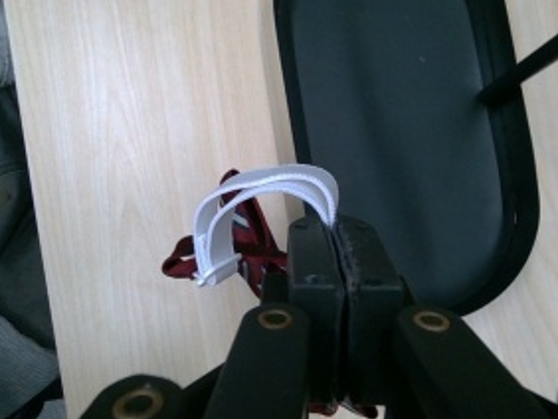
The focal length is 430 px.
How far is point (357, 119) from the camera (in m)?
0.313
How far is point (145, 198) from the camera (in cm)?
31.5
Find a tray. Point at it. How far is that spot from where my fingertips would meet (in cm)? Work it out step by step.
Where the fingertips would meet: pixel (318, 242), depth ≈ 11.2 cm
Tray: pixel (400, 129), depth ≈ 31.3 cm
Forward = object depth − fingertip depth = 31.3 − 11.2 = 20.1 cm
Right of the fingertips ≈ 7.6 cm
Down from the fingertips ≈ -7.0 cm
Straight-line distance = √(forward² + right² + down²) = √(20.1² + 7.6² + (-7.0)²) = 22.6 cm
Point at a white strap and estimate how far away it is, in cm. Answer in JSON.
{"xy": [283, 184], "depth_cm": 13.4}
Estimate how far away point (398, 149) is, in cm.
31.2
